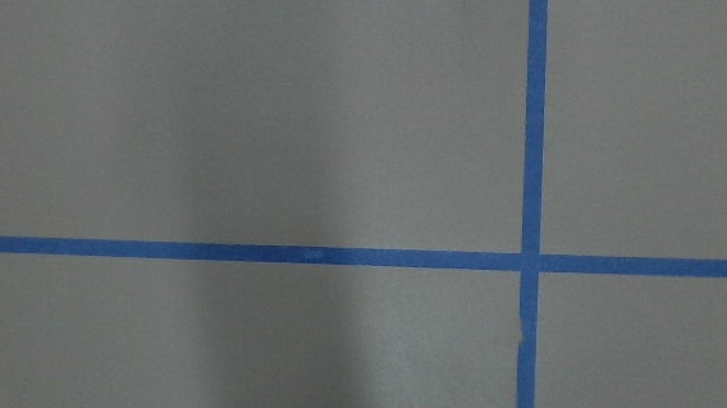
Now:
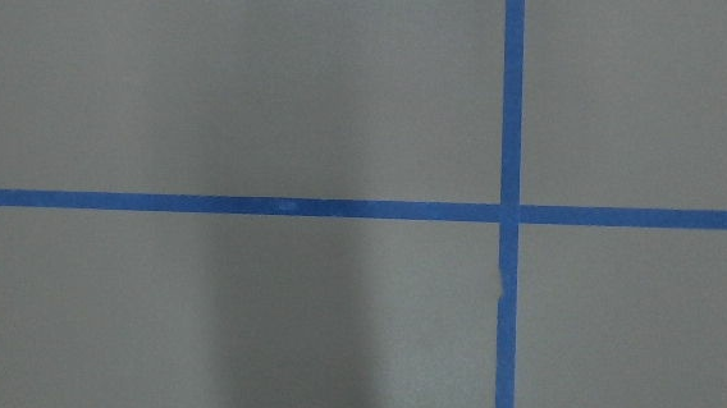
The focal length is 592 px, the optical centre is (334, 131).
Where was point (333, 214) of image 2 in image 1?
[354, 262]
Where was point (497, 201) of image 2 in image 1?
[518, 250]
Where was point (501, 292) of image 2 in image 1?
[520, 339]
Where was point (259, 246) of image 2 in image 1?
[279, 293]
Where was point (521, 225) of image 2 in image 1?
[541, 274]
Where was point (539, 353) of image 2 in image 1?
[557, 398]
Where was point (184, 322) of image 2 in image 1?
[205, 369]
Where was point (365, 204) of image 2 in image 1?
[386, 252]
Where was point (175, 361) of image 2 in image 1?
[196, 407]
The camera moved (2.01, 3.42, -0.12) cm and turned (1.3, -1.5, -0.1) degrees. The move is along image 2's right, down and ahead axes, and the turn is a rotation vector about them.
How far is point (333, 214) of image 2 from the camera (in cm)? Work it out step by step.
In image 1: (354, 262)
Lens distortion: small
With the camera's turn undone = (354, 262) rotated by (-1.3, 1.5, 0.1) degrees = (369, 276)
Disparity in y = 276 - 214 = 62 px
Pixels from centre = 276 - 131 = 145 px
Depth = (focal length * move down - pixels from centre * move ahead) / disparity = (592 * 3.42 - 145 * (-0.12)) / 62 = (2024.64 - (-17.4)) / 62 = 2042.04 / 62 = 32.9 cm
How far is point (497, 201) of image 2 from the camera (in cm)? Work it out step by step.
In image 1: (518, 250)
Lens distortion: small
With the camera's turn undone = (518, 250) rotated by (-1.3, 1.5, 0.1) degrees = (536, 265)
Disparity in y = 265 - 201 = 64 px
Pixels from centre = 265 - 131 = 134 px
Depth = (focal length * move down - pixels from centre * move ahead) / disparity = (592 * 3.42 - 134 * (-0.12)) / 64 = (2024.64 - (-16.08)) / 64 = 2040.72 / 64 = 31.9 cm
